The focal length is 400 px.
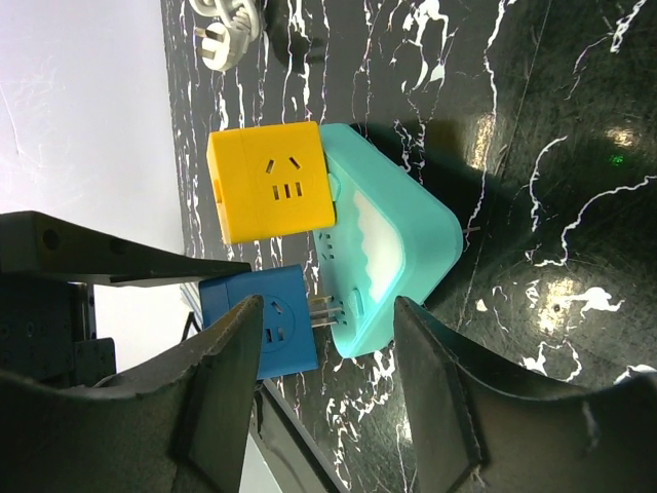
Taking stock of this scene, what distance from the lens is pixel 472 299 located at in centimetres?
20.7

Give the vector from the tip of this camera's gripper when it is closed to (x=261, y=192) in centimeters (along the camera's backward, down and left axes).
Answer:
(-6.1, -5.0, 3.5)

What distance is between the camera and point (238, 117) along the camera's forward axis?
1.357 ft

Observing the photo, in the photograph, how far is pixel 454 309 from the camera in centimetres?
21.9

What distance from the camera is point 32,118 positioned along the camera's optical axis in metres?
0.590

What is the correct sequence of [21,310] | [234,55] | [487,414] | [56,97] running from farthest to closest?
[56,97] → [234,55] → [21,310] → [487,414]

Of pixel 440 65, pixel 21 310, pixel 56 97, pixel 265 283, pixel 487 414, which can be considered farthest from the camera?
pixel 56 97

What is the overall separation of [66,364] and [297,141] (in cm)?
15.0

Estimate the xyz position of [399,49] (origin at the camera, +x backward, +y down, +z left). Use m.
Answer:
(-0.214, -0.108, -0.036)

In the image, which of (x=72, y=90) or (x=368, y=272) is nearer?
(x=368, y=272)

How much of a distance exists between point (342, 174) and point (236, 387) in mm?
130

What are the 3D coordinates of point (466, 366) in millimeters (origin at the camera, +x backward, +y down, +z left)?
(-81, 23, -27)

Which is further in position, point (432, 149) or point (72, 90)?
point (72, 90)

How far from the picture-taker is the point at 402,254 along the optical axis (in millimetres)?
168

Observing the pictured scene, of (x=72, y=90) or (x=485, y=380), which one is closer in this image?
(x=485, y=380)

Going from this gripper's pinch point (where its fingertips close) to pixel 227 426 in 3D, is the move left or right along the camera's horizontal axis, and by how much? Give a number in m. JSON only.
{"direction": "left", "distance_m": 0.024}

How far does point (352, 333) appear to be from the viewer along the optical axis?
9.49 inches

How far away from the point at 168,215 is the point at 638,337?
2.500 ft

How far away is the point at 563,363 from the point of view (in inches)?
6.79

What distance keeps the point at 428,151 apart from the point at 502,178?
4.6 cm

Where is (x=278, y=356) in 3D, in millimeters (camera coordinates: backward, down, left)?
(-219, 58, 29)

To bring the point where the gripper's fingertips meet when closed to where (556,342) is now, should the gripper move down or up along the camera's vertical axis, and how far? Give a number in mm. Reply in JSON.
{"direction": "down", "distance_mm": 20}

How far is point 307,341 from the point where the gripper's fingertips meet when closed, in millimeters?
80

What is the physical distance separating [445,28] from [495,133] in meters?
0.057

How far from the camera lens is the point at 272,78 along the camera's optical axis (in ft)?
1.108

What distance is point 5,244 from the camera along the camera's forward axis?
0.136m
